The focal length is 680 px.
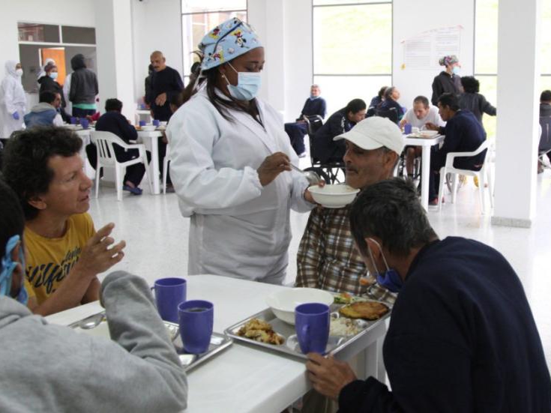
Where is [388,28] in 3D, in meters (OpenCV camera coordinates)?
(1.75, -2.76, 10.52)

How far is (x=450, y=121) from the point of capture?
628 centimetres

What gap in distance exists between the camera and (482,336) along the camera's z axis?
3.89 feet

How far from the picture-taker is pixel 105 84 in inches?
330

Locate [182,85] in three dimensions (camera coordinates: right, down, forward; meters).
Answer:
(-1.14, -1.48, 8.30)

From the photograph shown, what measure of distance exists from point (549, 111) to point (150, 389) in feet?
26.5

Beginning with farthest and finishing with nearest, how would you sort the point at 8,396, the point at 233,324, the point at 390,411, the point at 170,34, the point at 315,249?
the point at 170,34
the point at 315,249
the point at 233,324
the point at 390,411
the point at 8,396

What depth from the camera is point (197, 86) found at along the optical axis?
231 centimetres

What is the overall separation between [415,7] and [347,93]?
1.75 meters

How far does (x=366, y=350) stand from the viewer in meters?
1.66

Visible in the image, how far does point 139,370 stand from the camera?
3.30 ft

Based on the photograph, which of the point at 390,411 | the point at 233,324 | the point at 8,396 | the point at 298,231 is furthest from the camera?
the point at 298,231

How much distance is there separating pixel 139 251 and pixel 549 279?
281 cm

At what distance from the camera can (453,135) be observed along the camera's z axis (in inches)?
248

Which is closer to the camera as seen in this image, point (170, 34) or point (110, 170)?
point (110, 170)

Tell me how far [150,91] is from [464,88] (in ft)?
12.4

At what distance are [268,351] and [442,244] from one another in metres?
0.42

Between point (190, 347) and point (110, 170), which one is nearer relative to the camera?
point (190, 347)

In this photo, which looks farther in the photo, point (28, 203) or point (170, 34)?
point (170, 34)

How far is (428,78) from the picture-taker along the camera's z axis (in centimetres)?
1018

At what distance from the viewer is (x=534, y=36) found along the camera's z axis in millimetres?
5376

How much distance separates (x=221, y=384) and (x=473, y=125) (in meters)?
5.38

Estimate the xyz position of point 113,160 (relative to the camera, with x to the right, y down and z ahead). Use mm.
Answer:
(-1728, -488, 7240)
